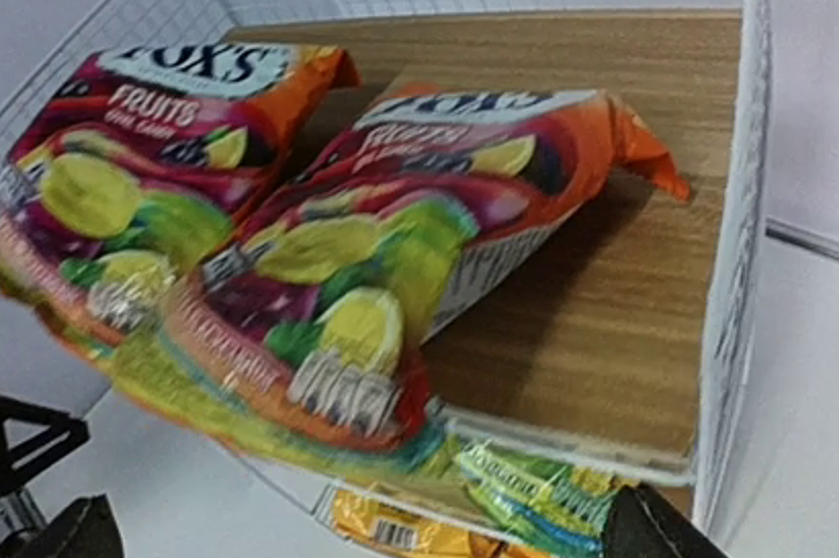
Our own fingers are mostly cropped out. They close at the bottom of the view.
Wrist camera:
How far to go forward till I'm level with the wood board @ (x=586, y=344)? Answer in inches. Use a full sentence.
The approach depth from the fingertips to the wood board @ (x=586, y=344) is about 3.4 inches.
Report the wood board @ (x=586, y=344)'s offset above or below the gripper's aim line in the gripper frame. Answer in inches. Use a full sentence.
The up/down offset of the wood board @ (x=586, y=344) from the tool axis, in gripper coordinates, is 1.5 inches down.
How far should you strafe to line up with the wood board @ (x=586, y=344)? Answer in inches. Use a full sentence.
The side-to-side move that centers the gripper on the wood board @ (x=586, y=344) is 2.5 inches to the right.
